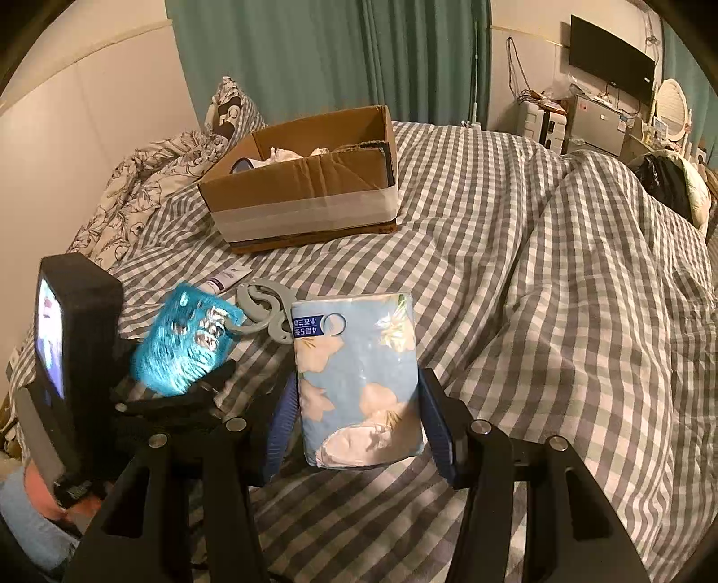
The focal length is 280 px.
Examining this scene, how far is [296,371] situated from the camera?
0.109 metres

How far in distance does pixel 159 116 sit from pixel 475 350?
90.6cm

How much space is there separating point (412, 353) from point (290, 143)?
0.409m

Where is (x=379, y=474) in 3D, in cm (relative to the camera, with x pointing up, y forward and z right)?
(-10.3, 14.2, 1.2)

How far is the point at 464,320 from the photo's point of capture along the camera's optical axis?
0.208 metres

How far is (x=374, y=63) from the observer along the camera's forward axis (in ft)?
4.933

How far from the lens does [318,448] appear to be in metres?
0.099

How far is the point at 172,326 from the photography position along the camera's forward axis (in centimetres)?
18.3

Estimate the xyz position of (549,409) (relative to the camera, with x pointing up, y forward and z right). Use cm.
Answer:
(-5.9, 11.5, 10.3)

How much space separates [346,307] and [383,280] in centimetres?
13.8

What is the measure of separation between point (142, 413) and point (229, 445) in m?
0.112

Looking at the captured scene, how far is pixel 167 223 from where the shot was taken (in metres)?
0.388

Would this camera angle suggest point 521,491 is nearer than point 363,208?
Yes

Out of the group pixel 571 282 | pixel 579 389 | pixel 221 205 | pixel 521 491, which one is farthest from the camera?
pixel 221 205

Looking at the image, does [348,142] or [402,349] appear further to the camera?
[348,142]

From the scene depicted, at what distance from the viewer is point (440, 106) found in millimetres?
1664

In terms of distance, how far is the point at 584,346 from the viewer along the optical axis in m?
0.136
